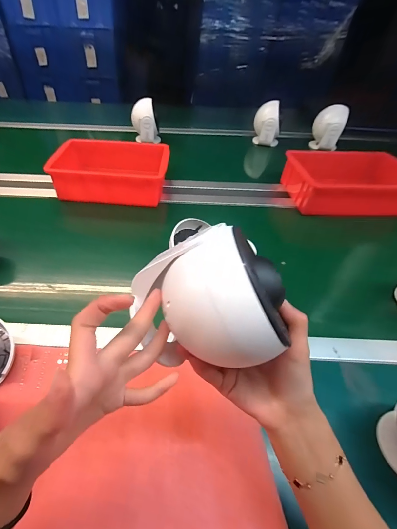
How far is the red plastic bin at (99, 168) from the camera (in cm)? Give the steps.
Endpoints: (43, 168), (165, 176)
True size ≈ 34.0 cm
Size in the image = √((165 - 43)² + (176 - 168)²) = 122 px
Focal length ≈ 260 px
Depth = focal length × true size / size in the image = 260 × 34.0 / 122 = 72.5 cm
